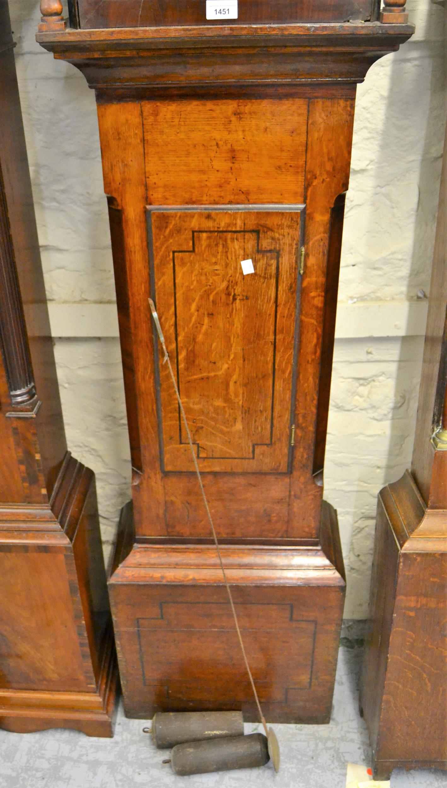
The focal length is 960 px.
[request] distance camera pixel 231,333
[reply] Close to 1.90 m.
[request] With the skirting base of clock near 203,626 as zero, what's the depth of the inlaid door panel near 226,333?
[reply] My estimate is -0.29 m.
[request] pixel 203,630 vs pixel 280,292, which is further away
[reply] Pixel 203,630, I'd say.
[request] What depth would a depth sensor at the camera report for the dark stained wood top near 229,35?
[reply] The dark stained wood top near 229,35 sits about 1.63 m away.
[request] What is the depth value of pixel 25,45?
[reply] That's 1.99 m.
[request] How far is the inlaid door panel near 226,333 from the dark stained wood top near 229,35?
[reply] They're about 0.56 m apart.
